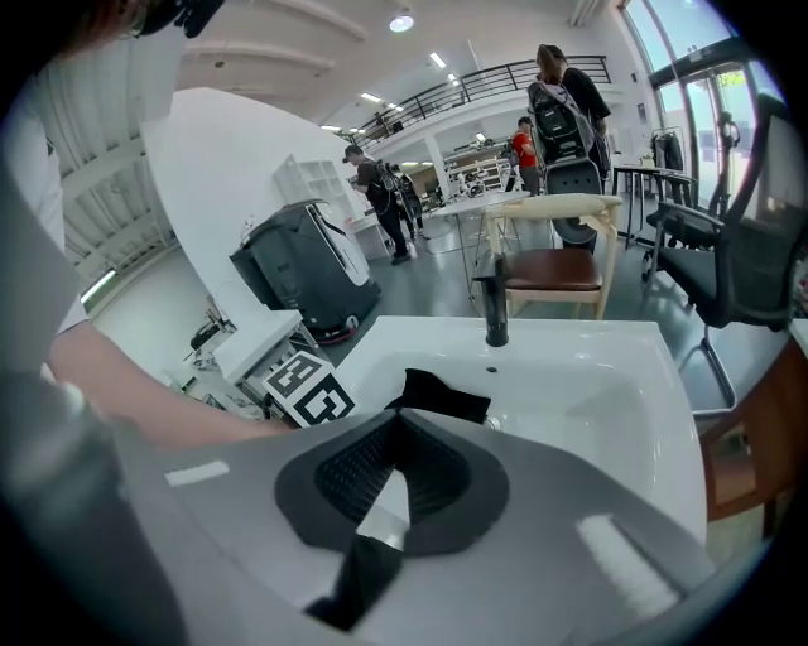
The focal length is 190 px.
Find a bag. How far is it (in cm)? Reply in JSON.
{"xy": [441, 393], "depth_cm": 41.8}
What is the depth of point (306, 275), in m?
1.256
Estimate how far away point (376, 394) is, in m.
0.428
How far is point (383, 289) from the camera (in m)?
2.064
